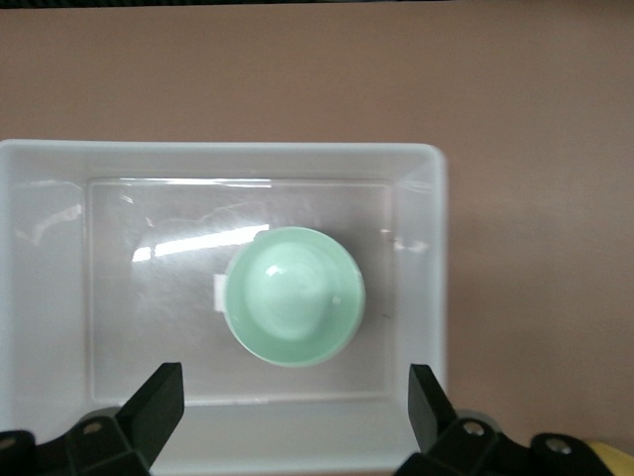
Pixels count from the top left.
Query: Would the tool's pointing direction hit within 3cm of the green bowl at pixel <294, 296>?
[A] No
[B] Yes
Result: B
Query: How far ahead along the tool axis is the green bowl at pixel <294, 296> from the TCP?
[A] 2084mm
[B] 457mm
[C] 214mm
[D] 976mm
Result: C
